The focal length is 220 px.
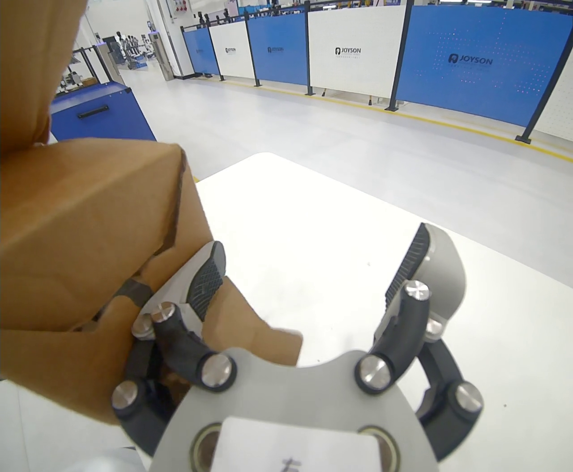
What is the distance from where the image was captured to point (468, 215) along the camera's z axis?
137.9cm

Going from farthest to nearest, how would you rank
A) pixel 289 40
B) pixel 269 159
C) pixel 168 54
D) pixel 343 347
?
pixel 168 54 > pixel 289 40 > pixel 269 159 > pixel 343 347

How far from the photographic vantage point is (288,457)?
44mm

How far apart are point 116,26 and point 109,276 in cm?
703.1

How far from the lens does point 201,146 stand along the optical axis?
98.23 inches

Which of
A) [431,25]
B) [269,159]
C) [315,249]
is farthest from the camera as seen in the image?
[431,25]

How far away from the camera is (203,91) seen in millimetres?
4343

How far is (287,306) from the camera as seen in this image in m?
0.350

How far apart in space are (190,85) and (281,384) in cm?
637.3

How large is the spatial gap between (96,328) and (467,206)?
6.087 ft

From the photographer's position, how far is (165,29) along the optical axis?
4.207 metres

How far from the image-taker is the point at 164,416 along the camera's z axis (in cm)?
6.0

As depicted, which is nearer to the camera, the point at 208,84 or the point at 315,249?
the point at 315,249

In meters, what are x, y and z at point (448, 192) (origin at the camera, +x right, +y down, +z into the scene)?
(1.124, -0.291, 1.543)

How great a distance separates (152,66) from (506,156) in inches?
278.41

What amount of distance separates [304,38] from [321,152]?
2280 millimetres

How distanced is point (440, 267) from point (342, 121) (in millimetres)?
2897

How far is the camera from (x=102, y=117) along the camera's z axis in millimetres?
969

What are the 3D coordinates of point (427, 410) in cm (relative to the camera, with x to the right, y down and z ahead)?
(4.3, 5.7, 6.7)

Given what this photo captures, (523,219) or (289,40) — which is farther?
(289,40)

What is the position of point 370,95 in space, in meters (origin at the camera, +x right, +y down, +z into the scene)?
(1.046, -1.854, 2.839)

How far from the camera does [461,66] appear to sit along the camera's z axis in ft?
6.564

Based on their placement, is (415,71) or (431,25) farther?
(415,71)
